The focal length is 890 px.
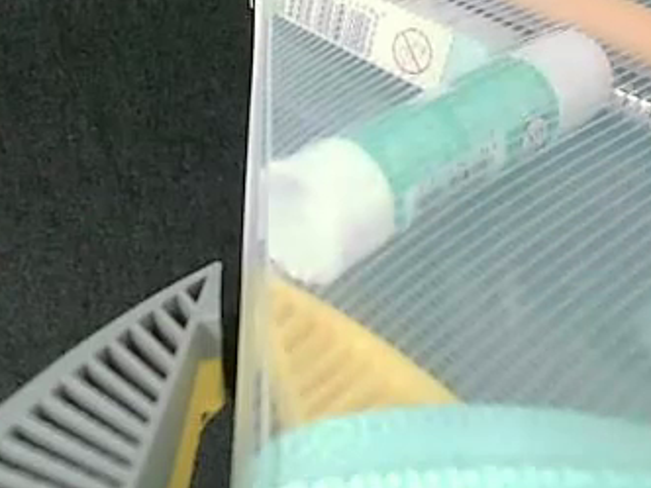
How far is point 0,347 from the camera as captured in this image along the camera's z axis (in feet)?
0.86

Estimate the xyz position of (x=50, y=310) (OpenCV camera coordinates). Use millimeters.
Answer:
(-80, 19, 258)

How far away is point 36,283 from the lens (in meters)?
0.26

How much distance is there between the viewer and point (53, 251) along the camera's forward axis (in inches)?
9.92

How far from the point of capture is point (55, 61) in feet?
0.77

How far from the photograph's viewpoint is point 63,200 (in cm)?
24.7

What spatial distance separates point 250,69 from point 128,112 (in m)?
0.04

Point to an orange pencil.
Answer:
(555, 6)

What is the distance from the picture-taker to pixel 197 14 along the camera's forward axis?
232 mm

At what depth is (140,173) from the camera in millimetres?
245

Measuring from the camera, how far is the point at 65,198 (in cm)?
24.7

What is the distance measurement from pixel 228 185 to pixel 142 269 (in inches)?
1.40

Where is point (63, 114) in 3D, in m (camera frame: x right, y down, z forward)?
(-0.072, -0.035, 0.239)

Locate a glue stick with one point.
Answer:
(436,151)
